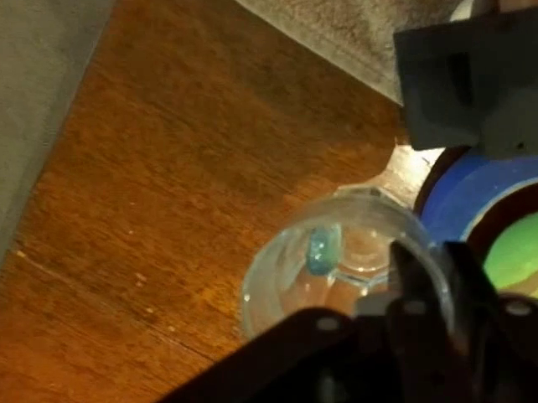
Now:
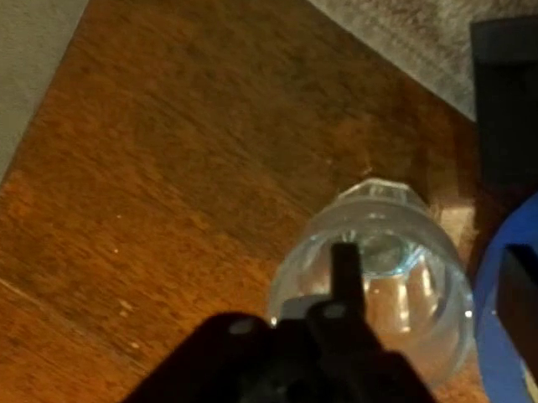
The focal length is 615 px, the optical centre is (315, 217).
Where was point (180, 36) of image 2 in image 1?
[174, 56]
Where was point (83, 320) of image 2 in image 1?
[106, 292]
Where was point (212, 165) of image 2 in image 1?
[204, 156]
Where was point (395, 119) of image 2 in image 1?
[344, 110]
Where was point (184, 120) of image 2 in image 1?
[180, 122]
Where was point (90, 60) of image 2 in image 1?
[103, 80]
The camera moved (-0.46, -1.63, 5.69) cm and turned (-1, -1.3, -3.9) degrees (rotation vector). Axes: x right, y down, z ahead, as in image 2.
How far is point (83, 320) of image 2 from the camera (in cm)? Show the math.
Same point in image 1: (106, 292)
Lens distortion: small
Without the rotation = (106, 292) rotated by (1, 1.3, 3.9) degrees = (118, 267)
Disparity in y = 267 - 320 = -53 px
Pixels from centre = 267 - 217 = 50 px
Depth = (focal length × move down - pixels from centre × move ahead) / disparity = (615 × (-1.63) - 50 × 5.69) / (-53) = (-1002.45 - 284.5) / (-53) = -1286.95 / (-53) = 24.3 cm
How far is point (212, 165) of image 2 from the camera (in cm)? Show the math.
Same point in image 1: (204, 156)
Lens distortion: small
Without the rotation = (204, 156) rotated by (1, 1.3, 3.9) degrees = (223, 138)
Disparity in y = 138 - 165 = -27 px
Pixels from centre = 138 - 217 = -79 px
Depth = (focal length × move down - pixels from centre × move ahead) / disparity = (615 × (-1.63) - (-79) × 5.69) / (-27) = (-1002.45 - (-449.51)) / (-27) = -552.94 / (-27) = 20.5 cm
